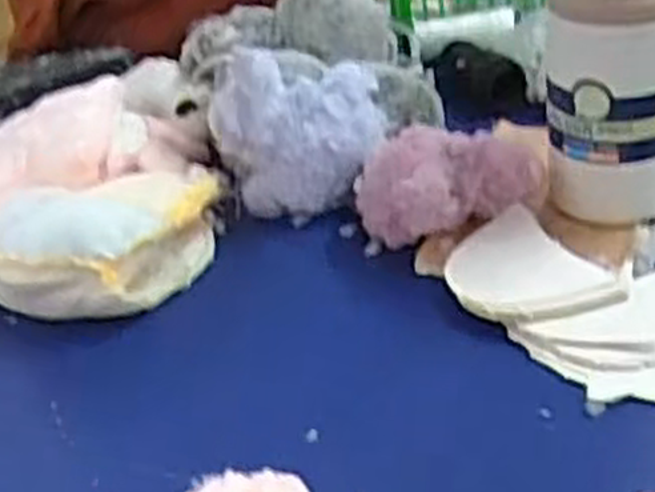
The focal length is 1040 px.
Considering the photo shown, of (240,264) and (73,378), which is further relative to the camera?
(240,264)

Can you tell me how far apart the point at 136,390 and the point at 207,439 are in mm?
75

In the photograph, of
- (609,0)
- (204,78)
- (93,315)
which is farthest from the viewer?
(204,78)

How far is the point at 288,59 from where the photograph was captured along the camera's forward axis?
2.771 ft

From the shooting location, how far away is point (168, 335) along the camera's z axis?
0.707 metres

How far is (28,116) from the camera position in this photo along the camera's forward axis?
85.1 centimetres

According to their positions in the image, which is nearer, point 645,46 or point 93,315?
point 645,46

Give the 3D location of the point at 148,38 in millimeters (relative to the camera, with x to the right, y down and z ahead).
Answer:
(-176, -204, 1080)

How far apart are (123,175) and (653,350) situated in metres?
0.432

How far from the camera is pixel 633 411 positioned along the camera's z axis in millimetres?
571

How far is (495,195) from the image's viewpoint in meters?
0.725

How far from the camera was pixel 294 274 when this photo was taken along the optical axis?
29.42 inches

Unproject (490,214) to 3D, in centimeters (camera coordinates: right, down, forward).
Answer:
(11.4, -2.2, 72.6)

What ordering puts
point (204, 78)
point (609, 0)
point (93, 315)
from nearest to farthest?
point (609, 0) → point (93, 315) → point (204, 78)

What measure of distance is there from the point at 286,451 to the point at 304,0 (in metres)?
0.429

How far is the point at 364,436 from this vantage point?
1.935 ft

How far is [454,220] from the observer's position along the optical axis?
715 mm

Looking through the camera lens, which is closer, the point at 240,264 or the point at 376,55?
the point at 240,264

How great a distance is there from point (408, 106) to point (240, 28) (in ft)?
0.516

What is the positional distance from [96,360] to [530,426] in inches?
11.35

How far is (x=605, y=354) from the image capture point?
60.2cm

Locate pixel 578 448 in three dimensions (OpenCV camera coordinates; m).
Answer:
(0.141, 0.113, 0.570)

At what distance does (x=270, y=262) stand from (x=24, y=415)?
0.206 meters
